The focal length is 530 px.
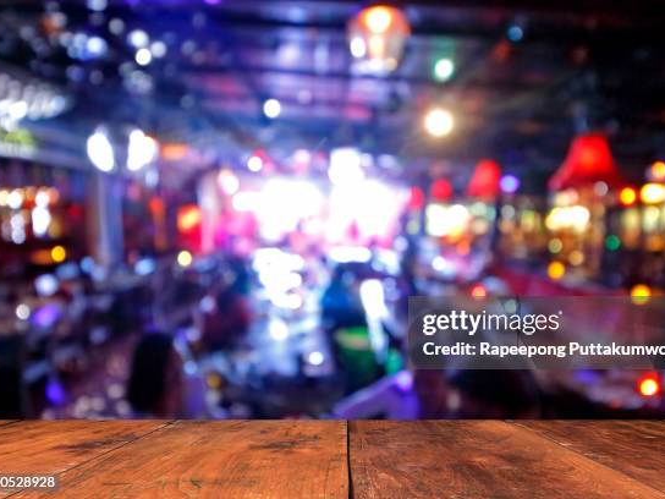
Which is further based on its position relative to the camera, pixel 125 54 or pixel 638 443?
pixel 125 54

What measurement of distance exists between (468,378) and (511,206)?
44.8ft

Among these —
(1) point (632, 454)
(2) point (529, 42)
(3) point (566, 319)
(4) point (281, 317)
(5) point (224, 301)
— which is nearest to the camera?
(1) point (632, 454)

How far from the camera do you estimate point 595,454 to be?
1.13 metres

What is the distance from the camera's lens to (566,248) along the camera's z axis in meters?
13.3

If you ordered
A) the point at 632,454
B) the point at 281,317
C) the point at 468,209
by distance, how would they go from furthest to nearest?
the point at 468,209, the point at 281,317, the point at 632,454

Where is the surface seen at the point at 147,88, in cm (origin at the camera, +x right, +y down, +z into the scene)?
(-243, -211, 704)

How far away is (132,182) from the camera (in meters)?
11.0

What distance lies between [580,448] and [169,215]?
11871 millimetres

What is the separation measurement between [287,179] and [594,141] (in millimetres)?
6829

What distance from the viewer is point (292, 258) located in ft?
32.1

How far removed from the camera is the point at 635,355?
221cm

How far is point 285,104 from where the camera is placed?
26.4 ft

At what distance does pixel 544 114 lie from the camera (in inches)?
317

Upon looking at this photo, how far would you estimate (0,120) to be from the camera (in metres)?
6.89

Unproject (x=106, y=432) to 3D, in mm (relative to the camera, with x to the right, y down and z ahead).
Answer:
(-552, 447, 1316)

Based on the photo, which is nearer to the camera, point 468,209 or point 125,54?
point 125,54

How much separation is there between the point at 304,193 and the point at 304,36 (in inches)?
230

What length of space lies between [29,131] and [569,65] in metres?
7.06

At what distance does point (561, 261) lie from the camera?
43.9ft

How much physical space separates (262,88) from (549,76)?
3.57 metres

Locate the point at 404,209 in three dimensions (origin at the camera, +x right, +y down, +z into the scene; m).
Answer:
(1.95, -1.08, 14.54)
